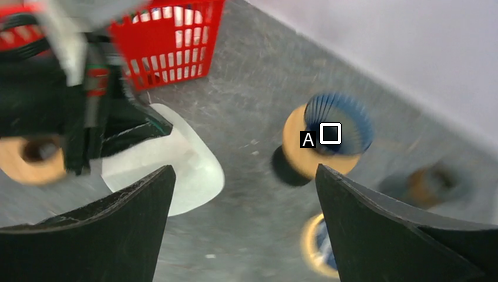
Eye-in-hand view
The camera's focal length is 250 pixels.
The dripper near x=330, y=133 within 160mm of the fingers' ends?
nope
